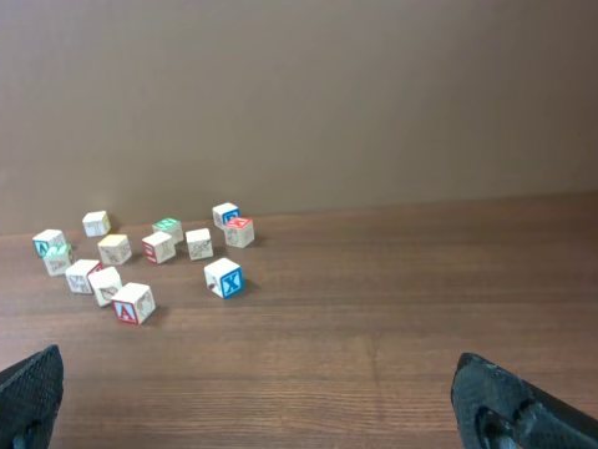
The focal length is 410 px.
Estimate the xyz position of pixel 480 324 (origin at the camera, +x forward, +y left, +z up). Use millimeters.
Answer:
(387, -164, -92)

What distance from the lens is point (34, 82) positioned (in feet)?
1.786

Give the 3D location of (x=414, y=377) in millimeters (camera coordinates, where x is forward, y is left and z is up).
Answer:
(335, -92, -123)

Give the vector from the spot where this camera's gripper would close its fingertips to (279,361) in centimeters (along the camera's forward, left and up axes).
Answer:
(26.3, 0.8, -8.6)

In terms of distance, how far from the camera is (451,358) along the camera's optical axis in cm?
35.2

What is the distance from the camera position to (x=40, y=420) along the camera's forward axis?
8.1cm

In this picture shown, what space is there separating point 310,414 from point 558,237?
397 millimetres

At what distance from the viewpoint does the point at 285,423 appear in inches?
11.78

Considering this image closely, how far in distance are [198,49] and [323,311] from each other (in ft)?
1.252

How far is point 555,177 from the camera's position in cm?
63.2

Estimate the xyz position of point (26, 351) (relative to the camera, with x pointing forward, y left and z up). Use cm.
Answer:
(38.0, 27.5, -12.8)

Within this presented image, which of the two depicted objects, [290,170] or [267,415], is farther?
[290,170]

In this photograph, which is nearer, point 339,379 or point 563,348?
point 339,379

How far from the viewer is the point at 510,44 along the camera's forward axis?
0.548 metres

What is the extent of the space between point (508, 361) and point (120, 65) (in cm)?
57.0

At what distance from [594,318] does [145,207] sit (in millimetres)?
582

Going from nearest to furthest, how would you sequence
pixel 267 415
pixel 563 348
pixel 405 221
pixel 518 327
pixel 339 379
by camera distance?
pixel 267 415 < pixel 339 379 < pixel 563 348 < pixel 518 327 < pixel 405 221

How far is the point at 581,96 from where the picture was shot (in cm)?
58.1

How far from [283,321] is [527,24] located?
482mm

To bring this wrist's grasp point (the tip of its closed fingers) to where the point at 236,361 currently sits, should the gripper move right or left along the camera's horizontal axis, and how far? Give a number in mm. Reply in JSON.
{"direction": "left", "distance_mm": 47}

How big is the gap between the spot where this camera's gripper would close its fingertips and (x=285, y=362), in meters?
0.275

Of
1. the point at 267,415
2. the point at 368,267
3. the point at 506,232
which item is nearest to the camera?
the point at 267,415

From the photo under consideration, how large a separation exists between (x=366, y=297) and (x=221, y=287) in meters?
0.157

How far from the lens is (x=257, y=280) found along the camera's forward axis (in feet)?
1.562

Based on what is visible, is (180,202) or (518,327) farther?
(180,202)

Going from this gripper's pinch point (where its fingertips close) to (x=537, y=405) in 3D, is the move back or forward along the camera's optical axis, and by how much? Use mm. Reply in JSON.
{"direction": "back", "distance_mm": 22}

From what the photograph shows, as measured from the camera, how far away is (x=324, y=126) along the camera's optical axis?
0.588 m
